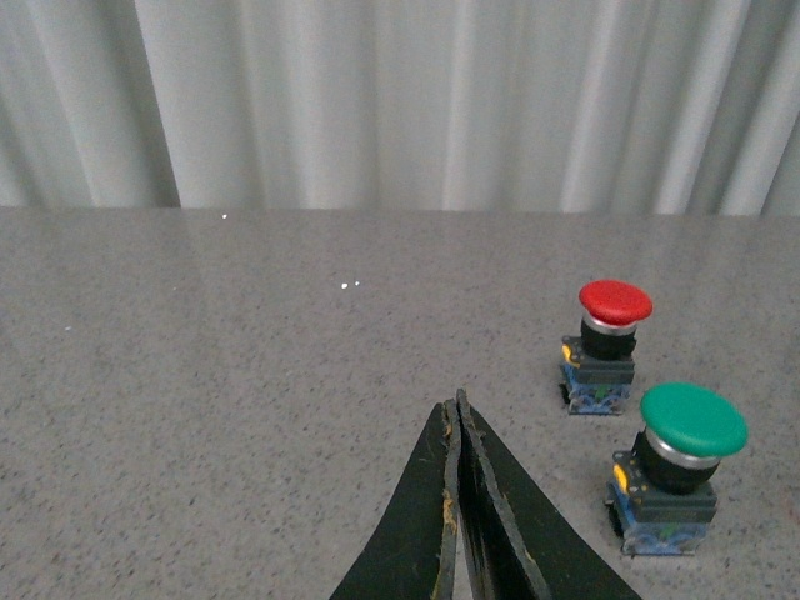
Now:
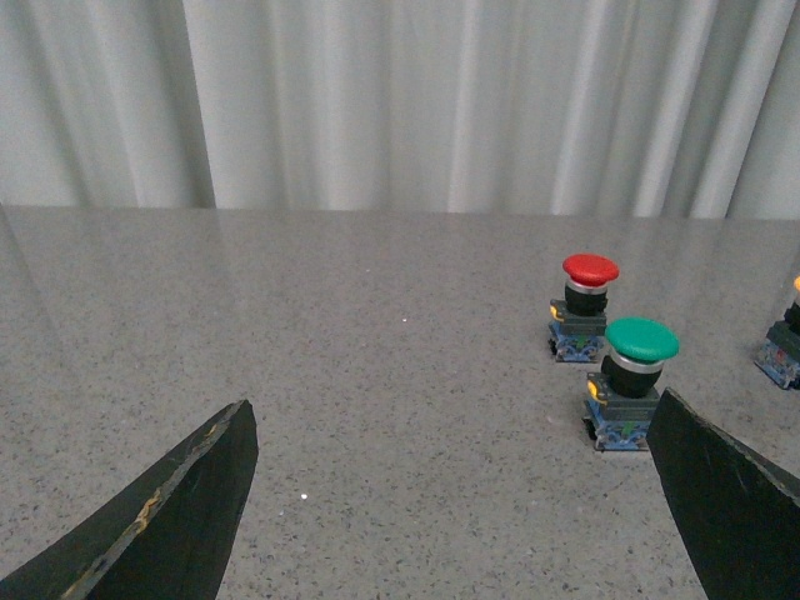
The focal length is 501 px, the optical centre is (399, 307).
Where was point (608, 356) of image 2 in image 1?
[642, 436]
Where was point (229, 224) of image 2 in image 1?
[191, 227]
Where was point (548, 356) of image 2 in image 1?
[558, 406]
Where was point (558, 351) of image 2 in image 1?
[571, 401]
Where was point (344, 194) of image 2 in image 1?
[326, 190]
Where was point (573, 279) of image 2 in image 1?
[592, 315]
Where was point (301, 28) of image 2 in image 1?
out of view
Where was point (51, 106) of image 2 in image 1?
out of view
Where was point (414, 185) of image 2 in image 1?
[404, 180]
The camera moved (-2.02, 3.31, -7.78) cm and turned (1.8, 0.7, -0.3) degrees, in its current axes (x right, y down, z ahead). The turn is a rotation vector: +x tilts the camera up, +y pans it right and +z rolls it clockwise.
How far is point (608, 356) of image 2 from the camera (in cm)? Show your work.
In image 1: (642, 436)
Lens distortion: small
Corrected for the turn = (642, 436) rotated by (-1.8, -0.7, 0.3) degrees = (636, 453)
Disparity in y = 453 - 356 = 97 px
Pixels from centre = 453 - 307 = 146 px
Depth = (focal length · move down - pixels from centre · move ahead) / disparity = (501 · 3.31 - 146 · (-7.78)) / 97 = (1658.31 - (-1135.88)) / 97 = 2794.19 / 97 = 28.8 cm
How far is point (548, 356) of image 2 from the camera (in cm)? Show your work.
In image 1: (558, 406)
Lens distortion: small
Corrected for the turn = (558, 406) rotated by (-1.8, -0.7, 0.3) degrees = (552, 423)
Disparity in y = 423 - 356 = 67 px
Pixels from centre = 423 - 307 = 116 px
Depth = (focal length · move down - pixels from centre · move ahead) / disparity = (501 · 3.31 - 116 · (-7.78)) / 67 = (1658.31 - (-902.48)) / 67 = 2560.79 / 67 = 38.2 cm
